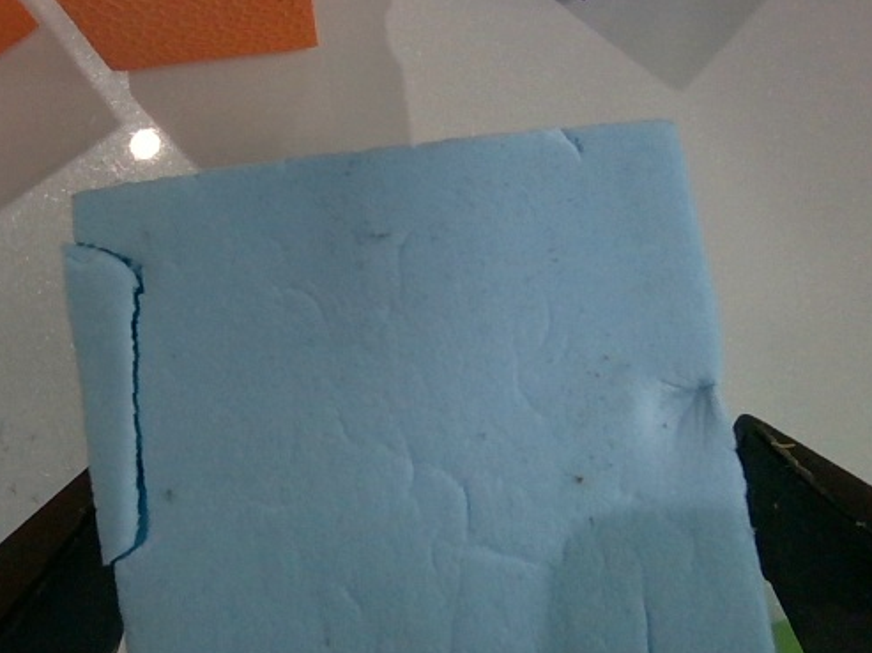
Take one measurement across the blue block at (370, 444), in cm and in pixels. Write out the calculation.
Actual size ≈ 6.2 cm
Endpoints: (93, 479), (716, 401)
Size in the image = √((716 - 93)² + (479 - 401)²) = 628 px
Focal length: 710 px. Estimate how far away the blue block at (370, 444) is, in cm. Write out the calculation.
Depth = focal length × actual size / size in the image = 710 × 6.2 / 628 = 7.0 cm
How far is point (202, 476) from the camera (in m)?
0.069
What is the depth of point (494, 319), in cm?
7.1
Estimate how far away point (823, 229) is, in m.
0.197
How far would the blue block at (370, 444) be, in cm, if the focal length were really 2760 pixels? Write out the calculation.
Depth = focal length × actual size / size in the image = 2760 × 6.2 / 628 = 27.2 cm
